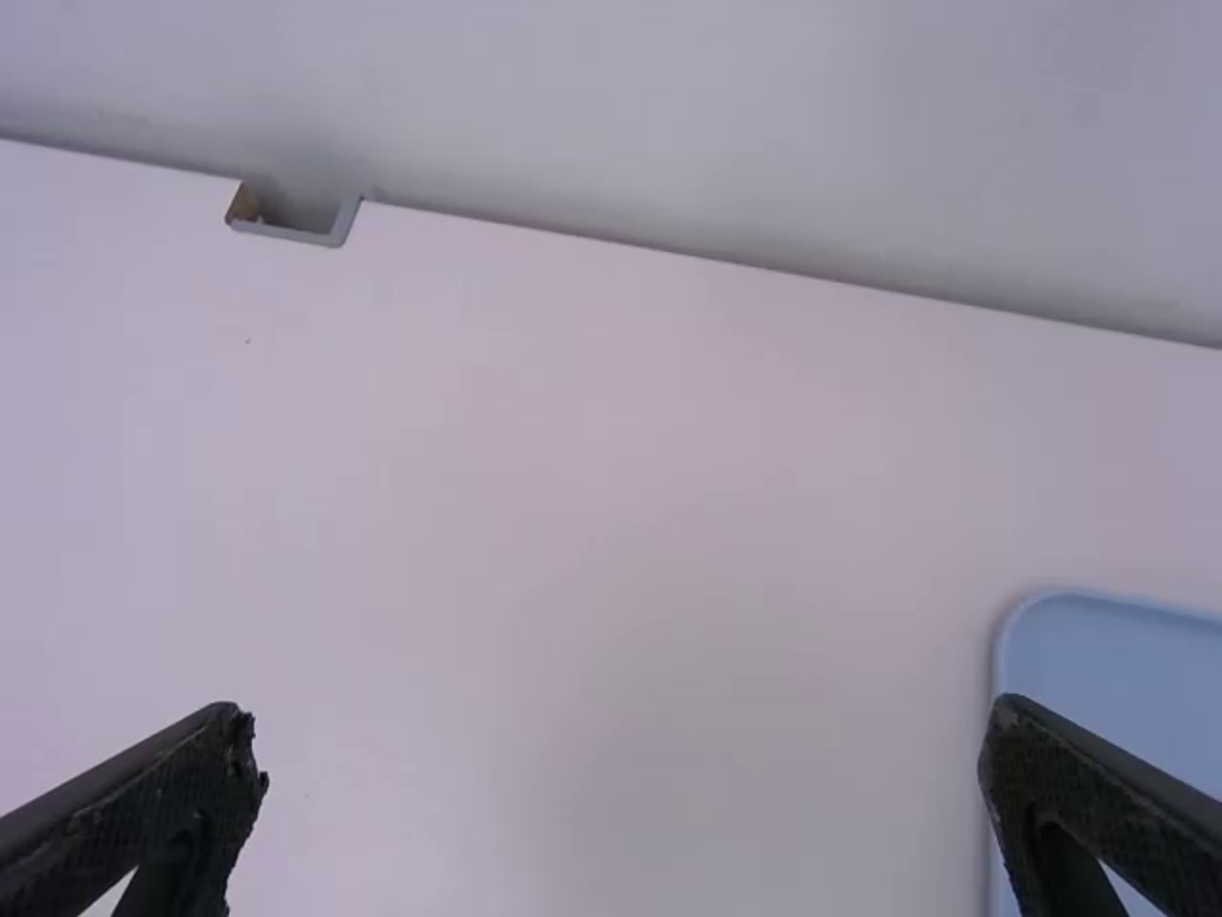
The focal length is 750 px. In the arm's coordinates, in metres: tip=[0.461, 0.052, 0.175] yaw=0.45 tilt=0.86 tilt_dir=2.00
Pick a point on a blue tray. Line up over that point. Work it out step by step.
Blue tray: at (1125, 660)
Where the gripper would land: (607, 772)
Offset right in the image ≈ 0.212 m
Offset up in the image ≈ 0.041 m
Image right, in the arm's axes = (cos(yaw), sin(yaw)) = (cos(0.45), sin(0.45)) = (0.900, 0.435)
Image up, in the arm's axes = (-sin(yaw), cos(yaw)) = (-0.435, 0.900)
Move = offset right × image right + offset up × image up = 0.212 × (0.900, 0.435) + 0.041 × (-0.435, 0.900) = (0.173, 0.129) m
Target = tip + move = (0.461, 0.052) + (0.173, 0.129) = (0.634, 0.181) m
Length of the move = √(0.173² + 0.129²) = 0.216 m
Already lined up (within 0.02 m)? 0.216 ≥ 0.02, so no
